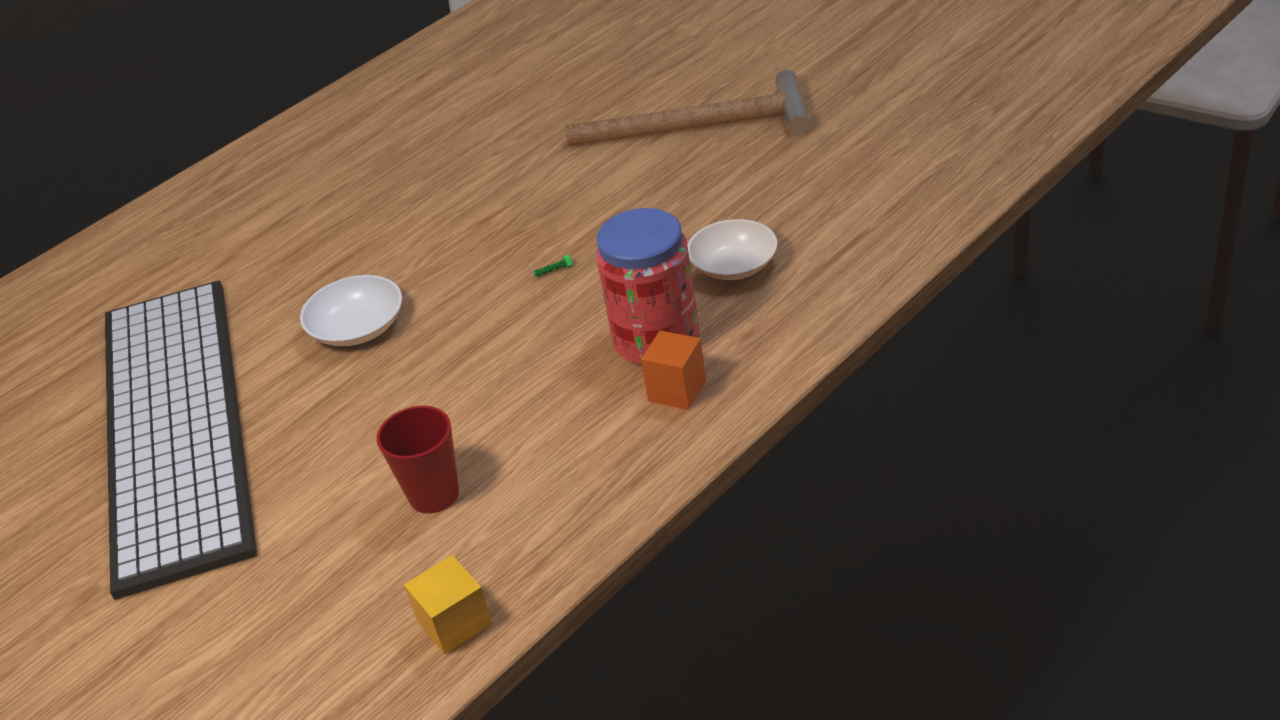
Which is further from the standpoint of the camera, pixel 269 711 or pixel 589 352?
pixel 589 352

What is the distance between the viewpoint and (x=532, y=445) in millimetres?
1391

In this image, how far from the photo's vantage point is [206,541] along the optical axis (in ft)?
4.36

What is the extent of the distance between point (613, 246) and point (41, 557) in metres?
0.61

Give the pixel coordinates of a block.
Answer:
(674,369)

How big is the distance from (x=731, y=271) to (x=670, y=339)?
179 mm

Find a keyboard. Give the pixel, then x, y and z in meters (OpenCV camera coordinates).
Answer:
(173, 442), at (-0.458, 0.081, 1.439)

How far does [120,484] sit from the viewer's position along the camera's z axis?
140.3cm

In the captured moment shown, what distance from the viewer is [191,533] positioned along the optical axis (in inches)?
52.72

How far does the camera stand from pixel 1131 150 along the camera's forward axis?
10.379ft

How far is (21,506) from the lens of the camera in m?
1.42

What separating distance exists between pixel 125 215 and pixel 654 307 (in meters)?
0.77

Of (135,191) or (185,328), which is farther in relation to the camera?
(135,191)

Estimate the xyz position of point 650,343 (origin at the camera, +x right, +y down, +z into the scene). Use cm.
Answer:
(1.0, -1.6, 142.9)

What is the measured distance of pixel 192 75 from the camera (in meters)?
4.01

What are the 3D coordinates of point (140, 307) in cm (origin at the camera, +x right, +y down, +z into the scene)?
(-55.1, -5.8, 161.8)

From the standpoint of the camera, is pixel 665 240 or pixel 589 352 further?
pixel 589 352

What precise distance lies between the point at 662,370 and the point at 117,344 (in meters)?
0.61

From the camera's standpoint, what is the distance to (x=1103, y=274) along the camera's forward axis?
9.404 ft
